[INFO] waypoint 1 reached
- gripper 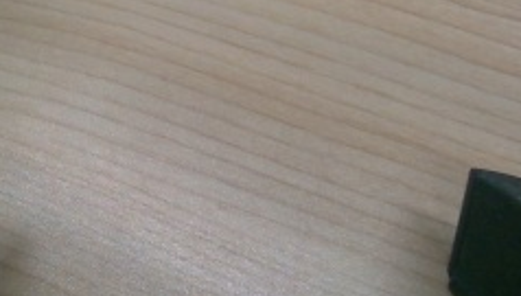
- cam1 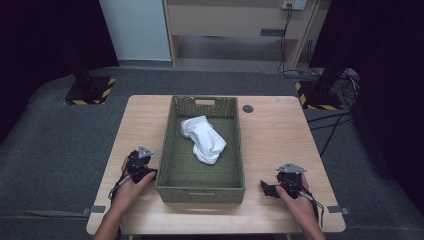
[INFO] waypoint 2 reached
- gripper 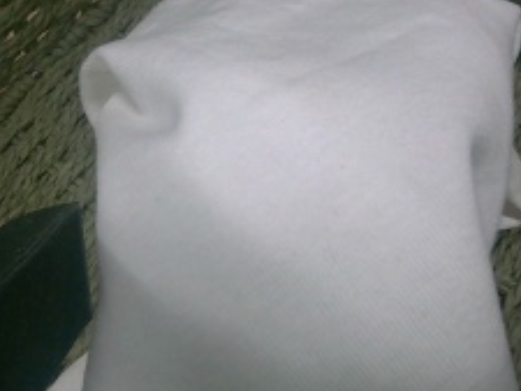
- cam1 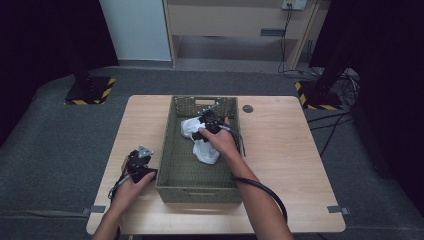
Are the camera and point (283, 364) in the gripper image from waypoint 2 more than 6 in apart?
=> No.
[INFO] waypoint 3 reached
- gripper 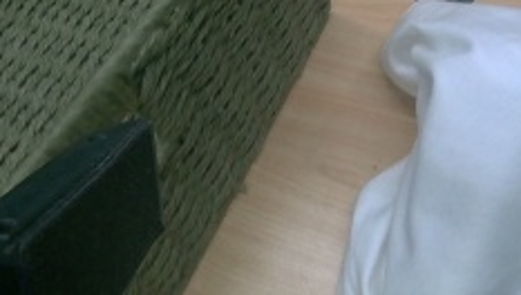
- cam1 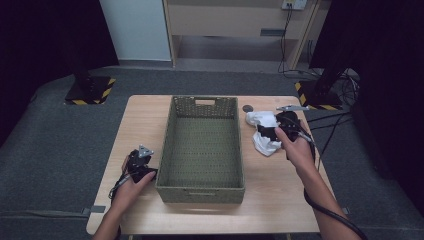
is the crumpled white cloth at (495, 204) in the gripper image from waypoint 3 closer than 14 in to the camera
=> Yes.
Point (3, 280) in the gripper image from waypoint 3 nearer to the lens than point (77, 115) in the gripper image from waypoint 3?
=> Yes.
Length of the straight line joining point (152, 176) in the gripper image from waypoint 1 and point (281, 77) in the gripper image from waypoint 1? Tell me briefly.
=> Roughly 1.6 in.
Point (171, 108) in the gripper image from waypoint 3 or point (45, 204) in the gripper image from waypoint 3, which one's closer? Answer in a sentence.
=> Point (45, 204) in the gripper image from waypoint 3 is nearer.
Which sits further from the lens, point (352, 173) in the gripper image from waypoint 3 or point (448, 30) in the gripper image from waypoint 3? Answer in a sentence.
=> Point (352, 173) in the gripper image from waypoint 3 sits farther back.
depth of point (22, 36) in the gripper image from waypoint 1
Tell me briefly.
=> 4.5 in or so.
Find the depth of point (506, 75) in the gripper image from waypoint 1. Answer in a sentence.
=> It's 5.2 in away.
